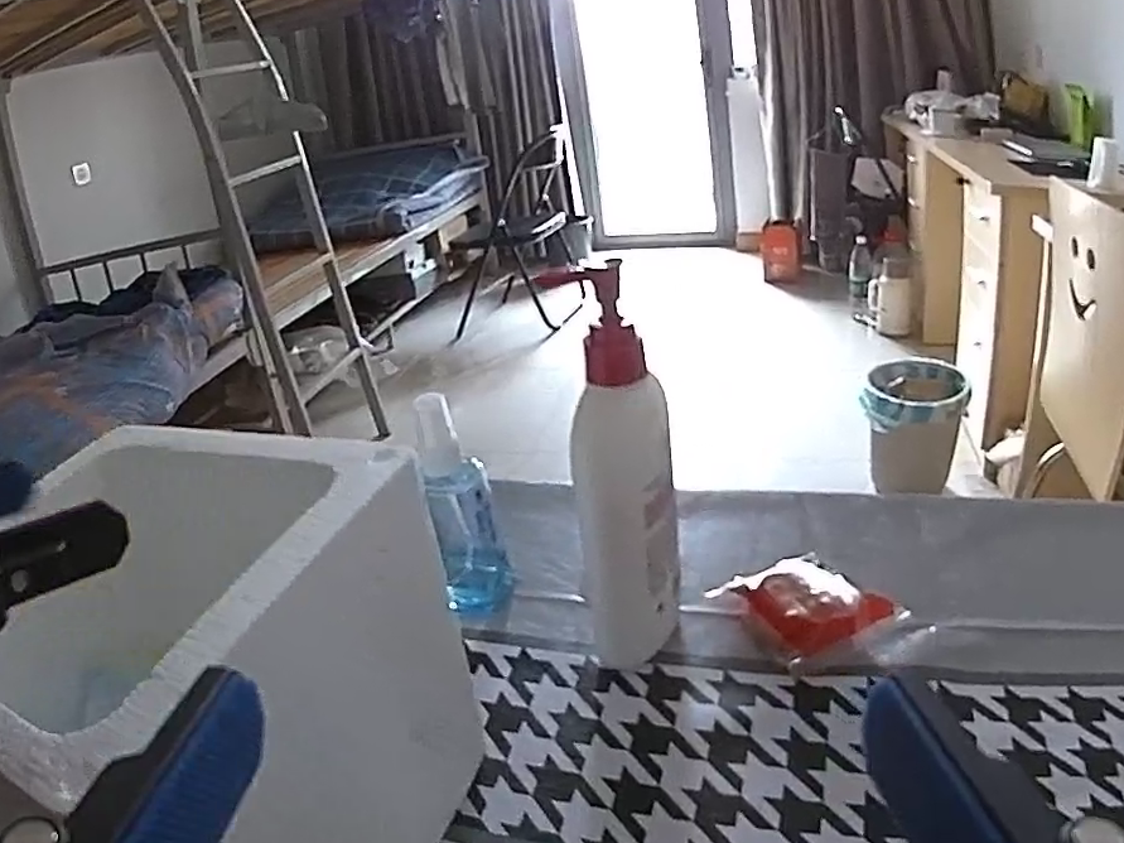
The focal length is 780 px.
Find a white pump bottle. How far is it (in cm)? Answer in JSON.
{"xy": [625, 510], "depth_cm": 33.9}
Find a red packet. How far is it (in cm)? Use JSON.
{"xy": [814, 605], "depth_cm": 36.9}
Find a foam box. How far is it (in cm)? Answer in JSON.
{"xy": [360, 674], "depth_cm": 24.1}
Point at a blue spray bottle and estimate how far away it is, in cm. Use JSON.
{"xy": [461, 529], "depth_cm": 41.3}
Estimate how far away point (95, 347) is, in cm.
145.9
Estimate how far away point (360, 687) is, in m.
0.24
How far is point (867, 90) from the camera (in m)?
3.07
